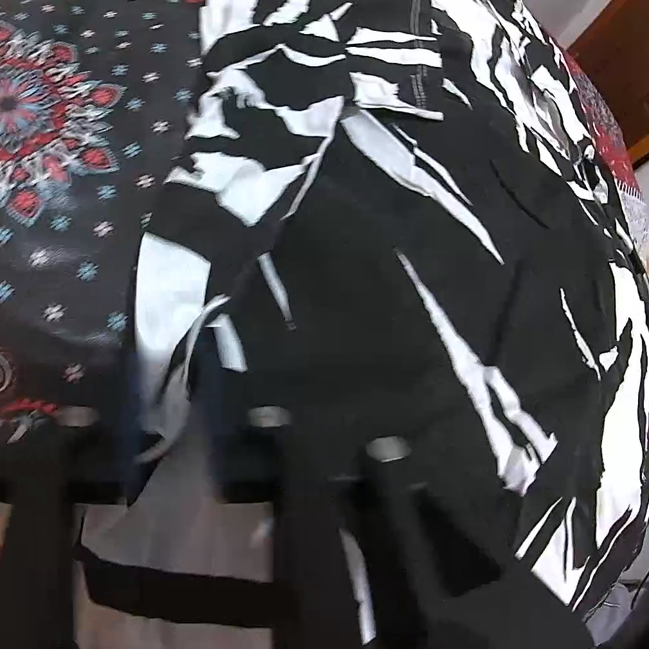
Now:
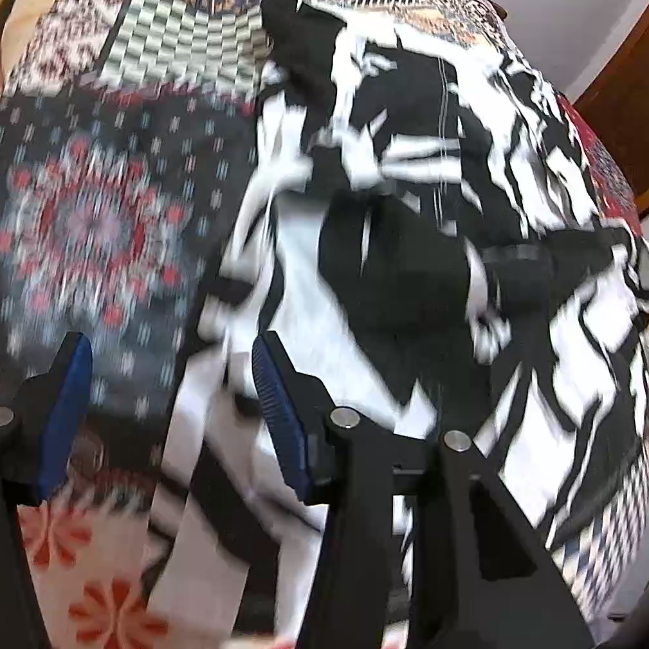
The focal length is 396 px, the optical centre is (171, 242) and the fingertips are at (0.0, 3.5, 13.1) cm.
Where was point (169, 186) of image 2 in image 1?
[99, 71]
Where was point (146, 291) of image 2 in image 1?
[65, 171]
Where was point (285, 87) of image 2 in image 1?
out of view
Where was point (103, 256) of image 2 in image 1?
[17, 137]
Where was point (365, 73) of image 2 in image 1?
out of view
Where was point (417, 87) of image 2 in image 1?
out of view
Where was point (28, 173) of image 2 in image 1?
out of view
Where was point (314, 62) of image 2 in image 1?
out of view
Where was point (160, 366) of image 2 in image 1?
[79, 260]
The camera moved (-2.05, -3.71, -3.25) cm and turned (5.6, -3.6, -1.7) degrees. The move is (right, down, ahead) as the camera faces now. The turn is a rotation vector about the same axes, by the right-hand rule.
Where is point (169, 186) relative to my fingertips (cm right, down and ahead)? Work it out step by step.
Same point in image 1: (99, 71)
Lens distortion: too large to triangulate
Depth by eye ≈ 22.3 cm
Right of the camera = (x - centre x) * depth / focal length = (169 - 171) * 22.3 / 396 = -0.1 cm
Down from the camera = (y - centre y) * depth / focal length = (186 - 242) * 22.3 / 396 = -3.2 cm
From the fingertips = (right, down, depth) - fingertips = (-0.1, -3.2, 22.3) - (0.0, 3.5, 13.1) = (-0.1, -6.7, 9.2) cm
Between the fingers? no
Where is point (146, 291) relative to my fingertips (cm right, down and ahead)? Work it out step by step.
Same point in image 1: (65, 171)
Lens distortion: small
Corrected for the turn = (65, 171) rotated by (-5.6, 3.6, 1.7) degrees = (94, 208)
Shift in y = 208 - 291 = -83 px
Pixels from centre = 208 - 242 = -34 px
Depth = (focal length * move down - pixels from centre * move ahead) / shift = (396 * (-3.71) - (-34) * (-3.25)) / (-83) = (-1469.16 - 110.5) / (-83) = -1579.66 / (-83) = 19.0 cm
Right of the camera = (x - centre x) * depth / focal length = (146 - 171) * 19.0 / 396 = -1.2 cm
Down from the camera = (y - centre y) * depth / focal length = (291 - 242) * 19.0 / 396 = 2.4 cm
From the fingertips = (right, down, depth) - fingertips = (-1.2, 2.4, 19.0) - (0.0, 3.5, 13.1) = (-1.2, -1.1, 5.9) cm
Between the fingers? no
